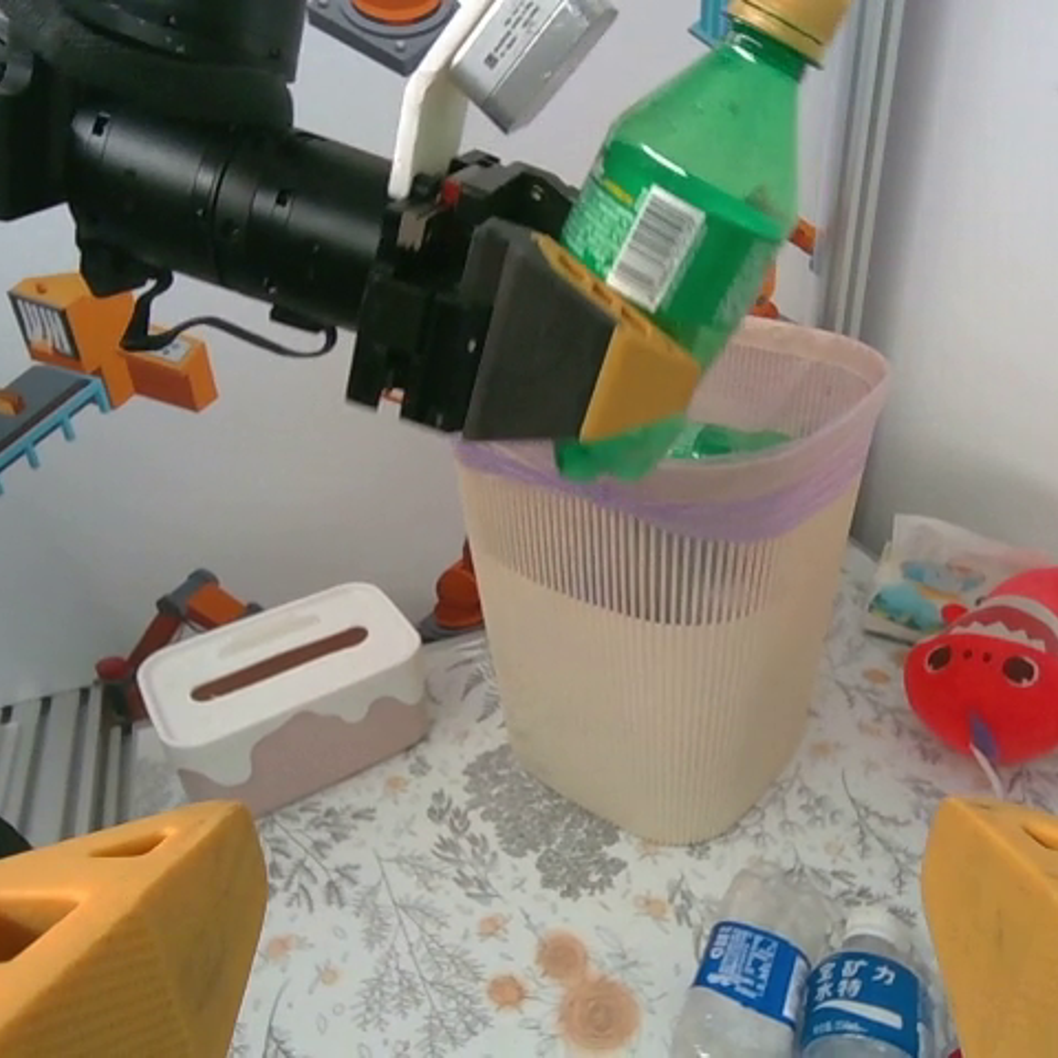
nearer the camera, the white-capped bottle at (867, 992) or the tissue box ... the white-capped bottle
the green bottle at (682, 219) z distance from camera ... 24.6 centimetres
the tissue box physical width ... 17.7 centimetres
